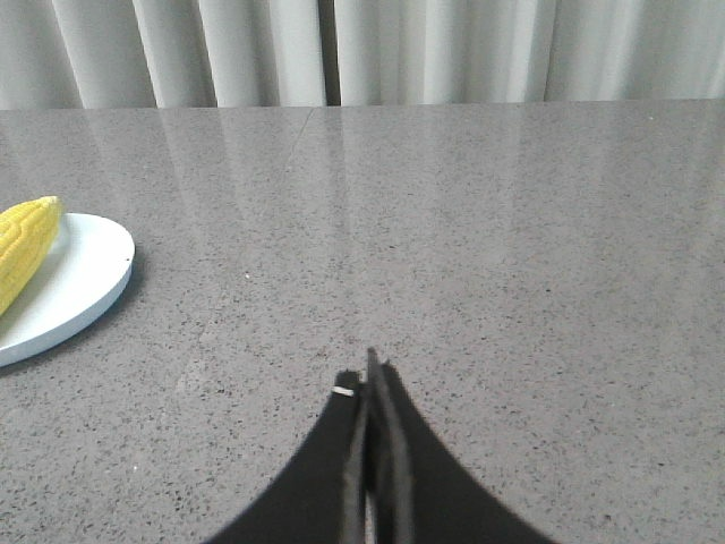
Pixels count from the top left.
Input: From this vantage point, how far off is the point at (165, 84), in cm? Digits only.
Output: 77.3
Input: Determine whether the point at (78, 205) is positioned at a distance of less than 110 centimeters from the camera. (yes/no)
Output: Yes.
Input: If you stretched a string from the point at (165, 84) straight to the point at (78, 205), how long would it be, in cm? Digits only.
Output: 29.5
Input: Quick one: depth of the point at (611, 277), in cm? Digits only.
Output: 41.0
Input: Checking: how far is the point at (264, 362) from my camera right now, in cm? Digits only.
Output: 35.2
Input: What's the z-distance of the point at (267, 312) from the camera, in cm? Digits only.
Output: 39.3
